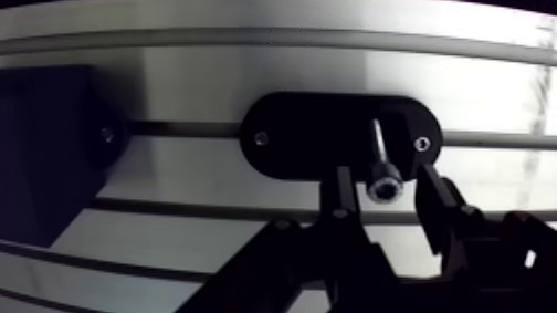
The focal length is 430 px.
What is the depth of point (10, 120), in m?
0.147
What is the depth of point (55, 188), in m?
0.177
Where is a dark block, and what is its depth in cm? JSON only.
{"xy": [18, 168], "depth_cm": 15.5}
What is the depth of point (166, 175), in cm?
23.2
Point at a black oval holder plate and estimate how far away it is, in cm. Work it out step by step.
Position in the image: (297, 135)
Endpoints: (240, 134), (441, 141)
Size in pixels = sqrt((441 - 240)**2 + (141 - 134)**2) = 201 px
Real size ~ 10.3 cm
Depth = focal length * real size / size in pixels = 430 * 10.3 / 201 = 22.0 cm
